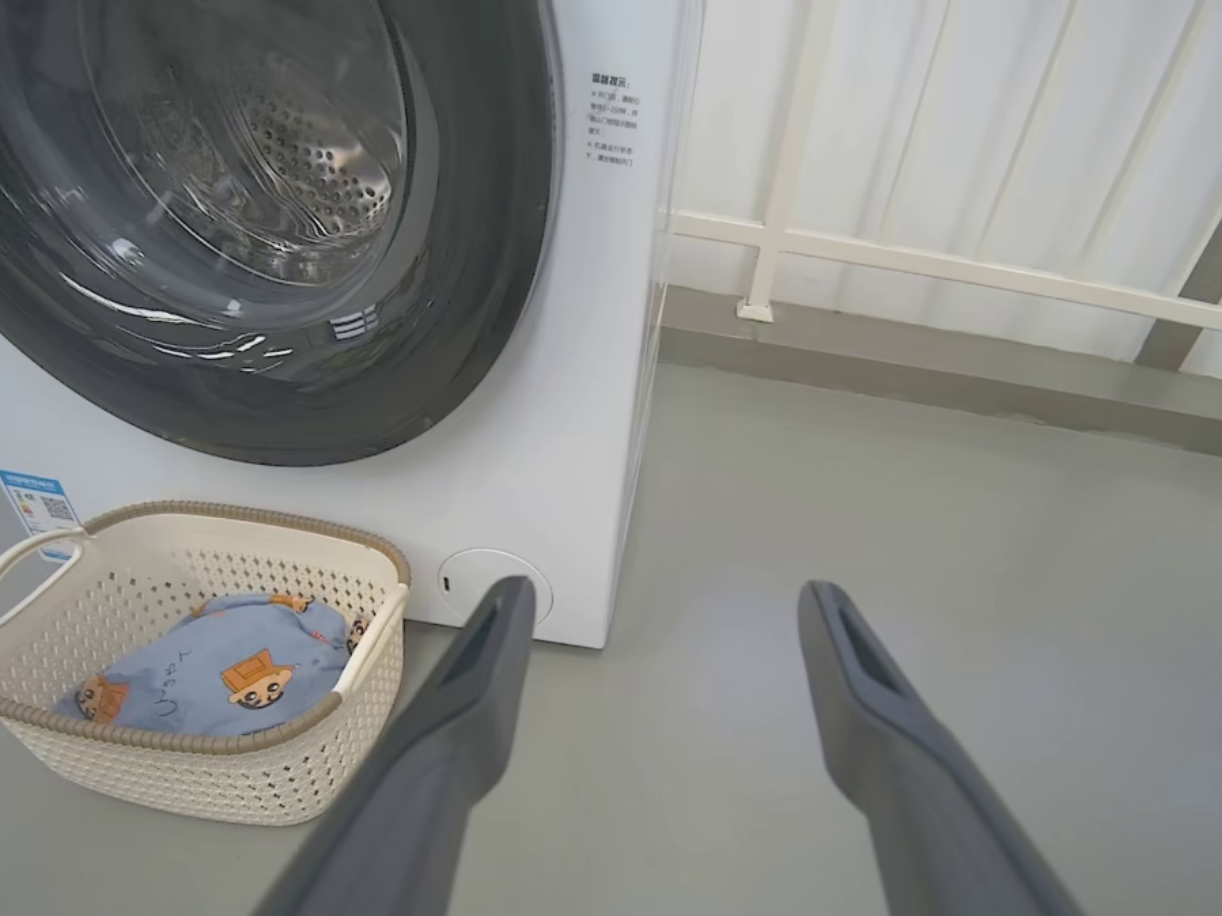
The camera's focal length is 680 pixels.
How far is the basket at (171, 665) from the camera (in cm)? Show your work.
True size ≈ 24.1 cm
Endpoints: (145, 805), (203, 505)
Size in the image = √((203 − 145)² + (805 − 505)²) = 306 px
Depth = focal length × true size ÷ size in the image = 680 × 24.1 ÷ 306 = 53.6 cm
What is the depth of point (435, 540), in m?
0.573
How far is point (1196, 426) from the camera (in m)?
1.187
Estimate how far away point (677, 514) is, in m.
0.866
